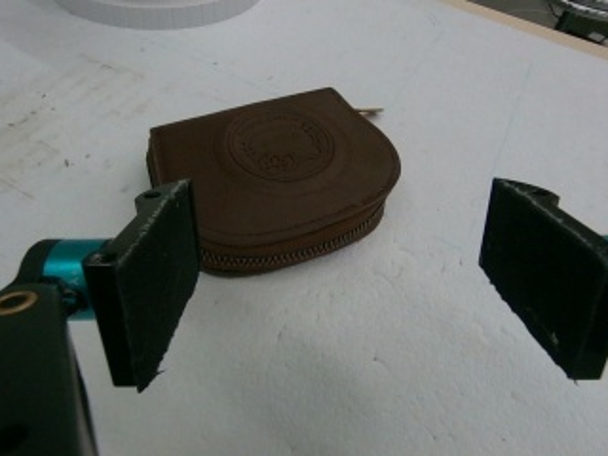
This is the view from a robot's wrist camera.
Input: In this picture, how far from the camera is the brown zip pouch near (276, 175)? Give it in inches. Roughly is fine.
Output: ~7 in
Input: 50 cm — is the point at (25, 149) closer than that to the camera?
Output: yes
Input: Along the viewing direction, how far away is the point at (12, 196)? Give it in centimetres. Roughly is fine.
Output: ~19 cm
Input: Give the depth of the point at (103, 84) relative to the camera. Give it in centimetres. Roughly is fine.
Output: ~24 cm
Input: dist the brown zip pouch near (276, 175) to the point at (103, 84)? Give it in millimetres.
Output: ~140 mm
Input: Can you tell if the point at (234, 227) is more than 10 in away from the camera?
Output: no
